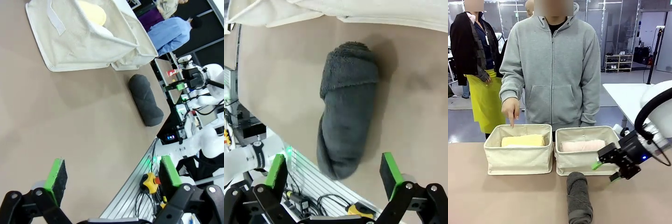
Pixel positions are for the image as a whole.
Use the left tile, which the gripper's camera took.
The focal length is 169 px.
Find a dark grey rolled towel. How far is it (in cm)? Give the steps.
Location: (146, 100)
Edges: (134, 75), (156, 125)
Size in the image = sqrt((156 - 134)**2 + (125 - 75)**2) = 55 px
Real size ~ 21.0 cm
Distance from the camera = focal length * real size / size in the image = 169 * 21.0 / 55 = 64.5 cm
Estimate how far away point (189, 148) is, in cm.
89.8
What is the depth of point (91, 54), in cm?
36.7
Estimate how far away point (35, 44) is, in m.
0.33
